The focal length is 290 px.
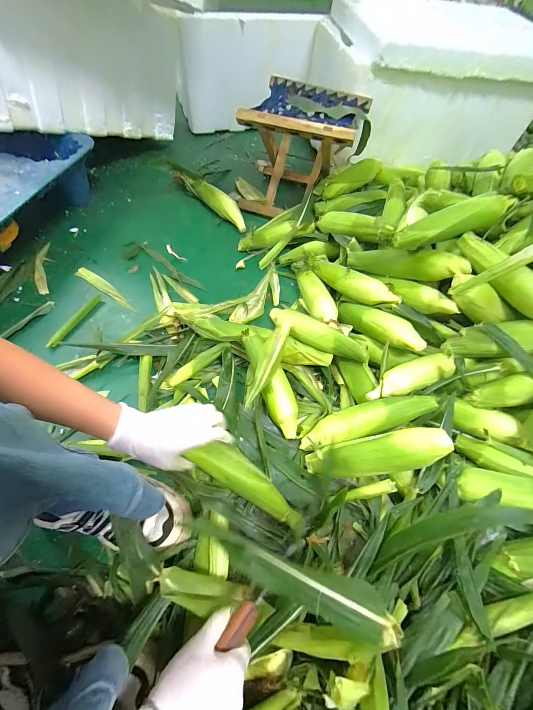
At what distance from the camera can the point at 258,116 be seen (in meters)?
0.65

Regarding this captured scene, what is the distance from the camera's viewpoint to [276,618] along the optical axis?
1.169 ft

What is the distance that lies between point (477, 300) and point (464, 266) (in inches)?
2.69

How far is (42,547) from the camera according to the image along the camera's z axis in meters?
0.45

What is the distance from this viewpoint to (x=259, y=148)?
1.06m

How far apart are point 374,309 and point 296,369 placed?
0.668 feet

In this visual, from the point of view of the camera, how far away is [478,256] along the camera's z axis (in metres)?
0.52

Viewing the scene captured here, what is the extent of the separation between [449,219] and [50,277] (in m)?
0.87

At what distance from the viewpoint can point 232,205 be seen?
79.3 centimetres

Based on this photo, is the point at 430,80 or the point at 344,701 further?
the point at 430,80

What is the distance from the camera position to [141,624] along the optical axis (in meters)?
0.33

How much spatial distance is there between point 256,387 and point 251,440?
0.301 ft

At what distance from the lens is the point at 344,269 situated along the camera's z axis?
0.66 meters

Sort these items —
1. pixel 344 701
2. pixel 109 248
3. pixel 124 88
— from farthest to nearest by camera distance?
pixel 124 88 > pixel 109 248 > pixel 344 701

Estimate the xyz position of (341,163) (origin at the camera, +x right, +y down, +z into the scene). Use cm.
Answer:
(23.7, -60.3, 91.8)

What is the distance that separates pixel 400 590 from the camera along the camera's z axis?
14.20 inches

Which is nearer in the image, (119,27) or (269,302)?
(269,302)

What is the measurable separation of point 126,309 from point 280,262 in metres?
0.39

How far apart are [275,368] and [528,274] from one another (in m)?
0.45

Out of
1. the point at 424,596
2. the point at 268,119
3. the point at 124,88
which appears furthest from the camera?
the point at 124,88

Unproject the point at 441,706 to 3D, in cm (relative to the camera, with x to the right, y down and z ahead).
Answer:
(18.6, 37.4, 31.1)

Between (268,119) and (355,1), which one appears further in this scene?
(355,1)

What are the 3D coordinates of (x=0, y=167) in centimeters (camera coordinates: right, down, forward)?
(-62.5, -44.2, 68.8)
